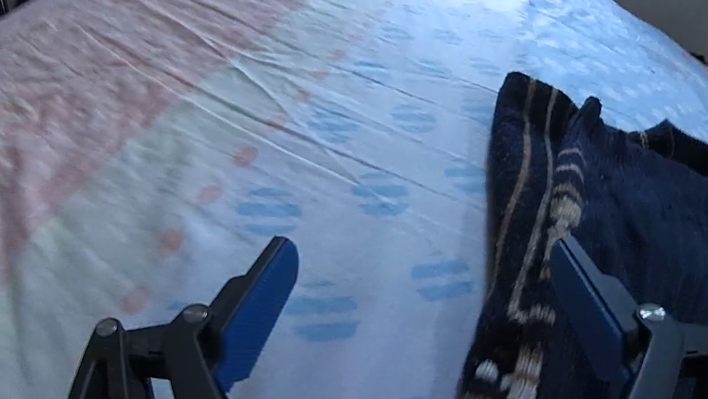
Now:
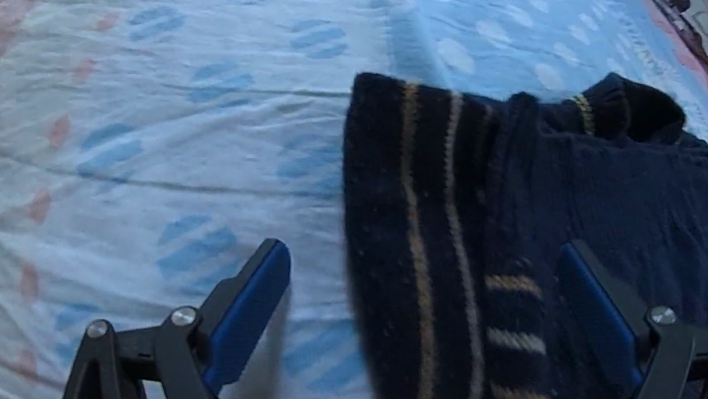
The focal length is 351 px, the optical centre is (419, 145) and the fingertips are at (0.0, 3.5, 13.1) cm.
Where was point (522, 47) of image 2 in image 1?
[609, 108]
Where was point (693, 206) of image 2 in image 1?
out of view
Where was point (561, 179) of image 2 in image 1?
[615, 152]
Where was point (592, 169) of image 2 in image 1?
[640, 159]
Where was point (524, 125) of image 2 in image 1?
[590, 109]
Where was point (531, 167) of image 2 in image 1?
[592, 132]
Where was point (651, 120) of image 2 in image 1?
[703, 164]
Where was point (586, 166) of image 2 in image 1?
[636, 156]
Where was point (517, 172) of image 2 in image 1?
[584, 129]
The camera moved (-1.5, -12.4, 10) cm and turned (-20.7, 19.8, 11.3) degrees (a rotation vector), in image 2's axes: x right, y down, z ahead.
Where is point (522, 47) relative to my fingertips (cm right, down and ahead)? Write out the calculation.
In image 1: (609, 108)
Lens distortion: noticeable, but triangulation still works here
Corrected for the turn = (609, 108) rotated by (20.7, -19.8, -11.3) degrees = (462, -46)
Disparity in y = -46 - 47 = -93 px
Pixels from centre = -46 - 145 = -191 px
Depth = (focal length * move down - pixels from centre * move ahead) / disparity = (351 * (-12.4) - (-191) * 10) / (-93) = (-4352.4 - (-1910)) / (-93) = -2442.4 / (-93) = 26.3 cm
Right of the camera ~ 8.2 cm
Down from the camera ~ -7.7 cm
From the fingertips = (right, down, depth) - fingertips = (8.2, -7.7, 26.3) - (0.0, 3.5, 13.1) = (8.2, -11.2, 13.2) cm
Is that point where the fingertips would close? no
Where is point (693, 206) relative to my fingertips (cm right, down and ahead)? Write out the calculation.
In image 1: out of view, so can't triangulate
Depth ~ 22.8 cm
Right of the camera ~ 23.3 cm
Down from the camera ~ 5.2 cm
From the fingertips = (right, down, depth) - fingertips = (23.3, 5.2, 22.8) - (0.0, 3.5, 13.1) = (23.3, 1.7, 9.7) cm
Is that point where the fingertips would close? no
